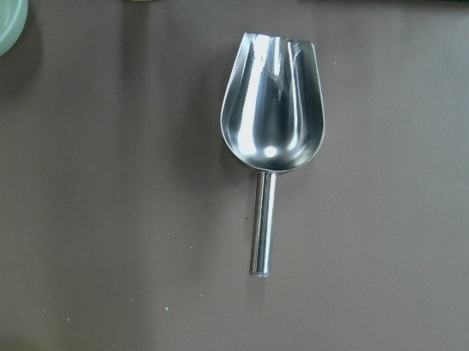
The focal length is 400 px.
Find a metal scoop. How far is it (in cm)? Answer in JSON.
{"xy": [271, 113], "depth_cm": 37.8}
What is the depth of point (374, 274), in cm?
40.7
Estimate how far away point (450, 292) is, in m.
0.411
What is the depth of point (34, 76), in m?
0.389
